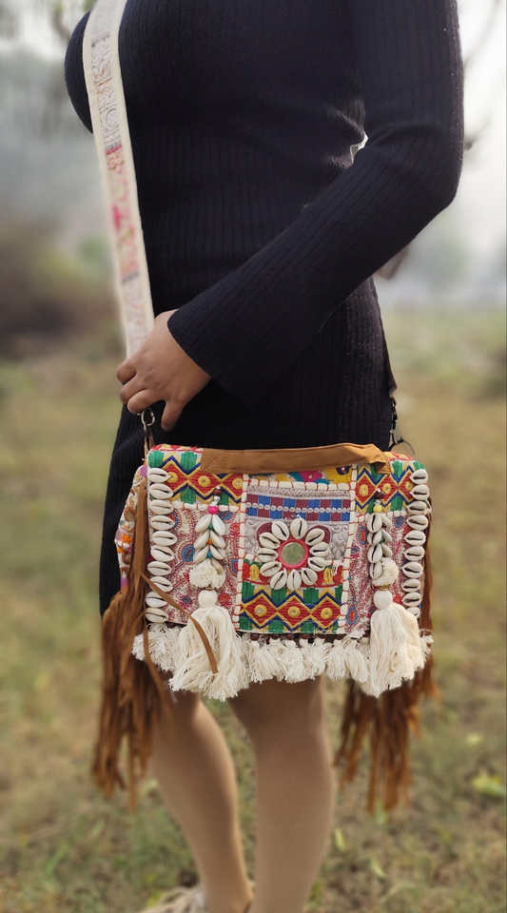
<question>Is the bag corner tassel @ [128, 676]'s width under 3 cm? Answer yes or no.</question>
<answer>No.</answer>
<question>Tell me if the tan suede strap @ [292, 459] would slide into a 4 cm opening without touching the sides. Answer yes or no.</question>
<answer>Yes.</answer>
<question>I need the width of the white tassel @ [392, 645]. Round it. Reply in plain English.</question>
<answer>Probably around 5 cm.</answer>
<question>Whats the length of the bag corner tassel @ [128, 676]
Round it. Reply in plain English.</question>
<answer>Looks like 37 cm.</answer>
